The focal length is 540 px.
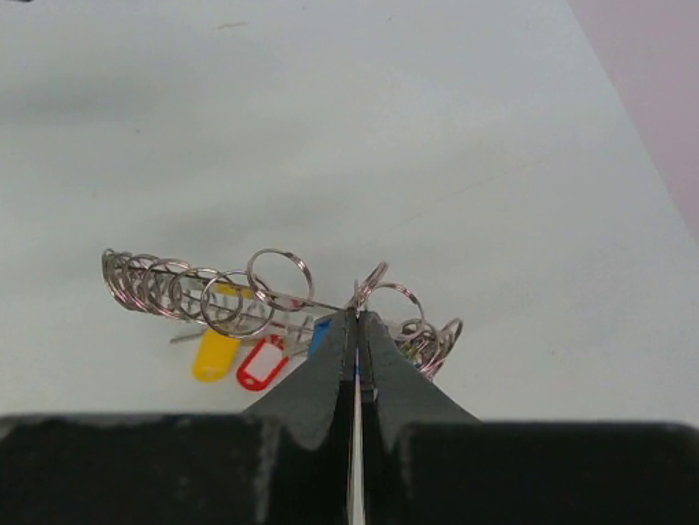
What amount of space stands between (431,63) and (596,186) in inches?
8.01

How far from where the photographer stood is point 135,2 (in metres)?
0.41

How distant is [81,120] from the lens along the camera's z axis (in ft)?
1.21

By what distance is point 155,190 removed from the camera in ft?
1.22

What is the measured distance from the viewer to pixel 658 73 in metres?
0.53

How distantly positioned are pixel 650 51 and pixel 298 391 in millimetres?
584

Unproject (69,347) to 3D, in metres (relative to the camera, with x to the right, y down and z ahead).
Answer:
(-0.168, 0.051, 0.324)

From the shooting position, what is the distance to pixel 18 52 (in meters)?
0.37

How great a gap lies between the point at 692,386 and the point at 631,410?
8.4cm

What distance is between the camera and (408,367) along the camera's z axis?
0.10 m

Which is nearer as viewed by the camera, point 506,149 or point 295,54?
point 295,54

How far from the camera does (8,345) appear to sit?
1.028 ft

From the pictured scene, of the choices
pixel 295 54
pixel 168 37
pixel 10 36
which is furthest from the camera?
pixel 295 54

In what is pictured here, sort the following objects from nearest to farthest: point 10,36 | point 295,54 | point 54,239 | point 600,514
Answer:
1. point 600,514
2. point 54,239
3. point 10,36
4. point 295,54

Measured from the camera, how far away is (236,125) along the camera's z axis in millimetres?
408

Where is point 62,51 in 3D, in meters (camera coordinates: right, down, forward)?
(-0.201, -0.147, 0.377)

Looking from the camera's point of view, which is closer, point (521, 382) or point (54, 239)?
point (54, 239)

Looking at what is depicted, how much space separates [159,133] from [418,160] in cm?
20.8

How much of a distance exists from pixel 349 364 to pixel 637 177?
550 mm

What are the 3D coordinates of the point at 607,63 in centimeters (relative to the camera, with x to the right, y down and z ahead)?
(28.0, -21.5, 57.1)

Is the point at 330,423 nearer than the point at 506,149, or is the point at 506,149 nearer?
the point at 330,423

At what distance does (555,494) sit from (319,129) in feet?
1.38

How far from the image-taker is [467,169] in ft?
1.56
